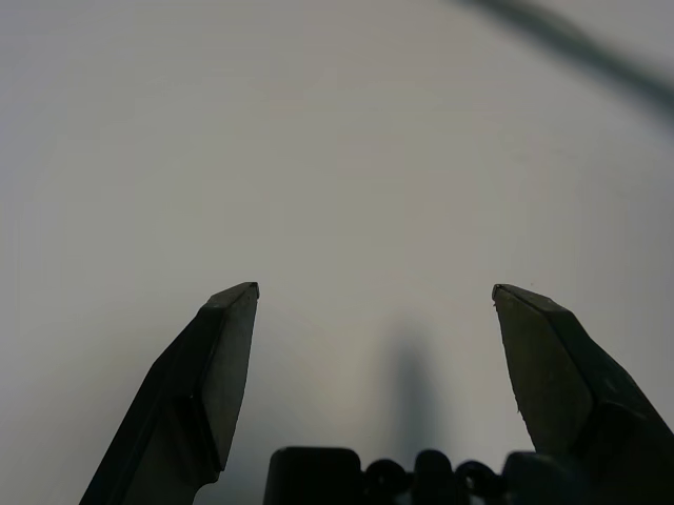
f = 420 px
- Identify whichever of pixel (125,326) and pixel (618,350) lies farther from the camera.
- pixel (618,350)
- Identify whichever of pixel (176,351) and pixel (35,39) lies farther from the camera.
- pixel (35,39)
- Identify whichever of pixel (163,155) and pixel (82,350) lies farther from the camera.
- pixel (163,155)
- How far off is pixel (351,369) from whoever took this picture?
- approximately 15.2 cm
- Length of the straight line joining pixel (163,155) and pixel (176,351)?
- approximately 13.8 cm
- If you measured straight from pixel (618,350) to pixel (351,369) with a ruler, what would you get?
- approximately 11.3 cm
